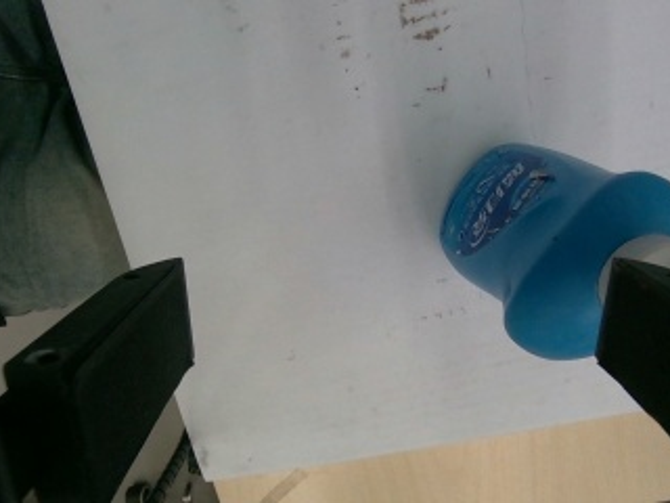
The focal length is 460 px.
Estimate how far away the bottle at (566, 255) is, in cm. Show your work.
Real size ≈ 7.5 cm
Edges: (502, 303), (667, 182)
Size in the image = √((667 − 502)² + (303 − 182)²) = 205 px
Distance from the camera = focal length × real size / size in the image = 460 × 7.5 / 205 = 16.8 cm
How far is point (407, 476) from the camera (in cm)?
38.9
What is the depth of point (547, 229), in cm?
17.7
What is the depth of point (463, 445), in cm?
38.1
